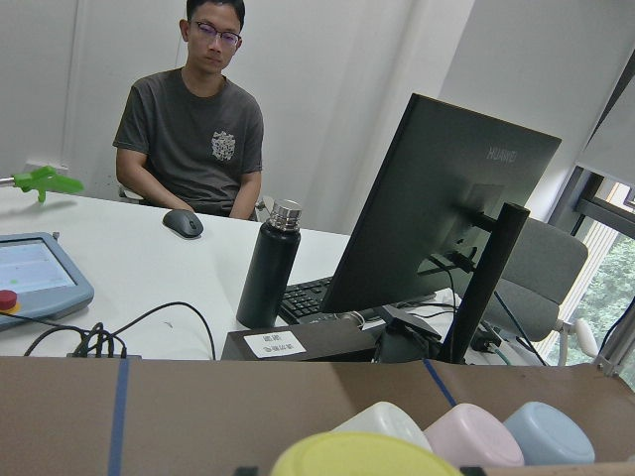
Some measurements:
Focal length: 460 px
Measured from the camera, the spot at pixel (312, 164) is 8.5 ft away.
Between the spot at pixel (440, 86) and the spot at pixel (403, 454), the greater distance from the camera belongs to the spot at pixel (440, 86).
Of the two, the spot at pixel (595, 170) and the spot at pixel (15, 372), the one nearest the camera is the spot at pixel (15, 372).
The spot at pixel (241, 318) is at a depth of 2.6 ft.
The spot at pixel (256, 133) lies at a distance from the spot at pixel (595, 170) of about 5.4 ft.
The distance between the lens and the spot at pixel (256, 133) is 5.4 ft.
A straight line from the spot at pixel (15, 372) to the spot at pixel (403, 454) would be 1.4 ft long.
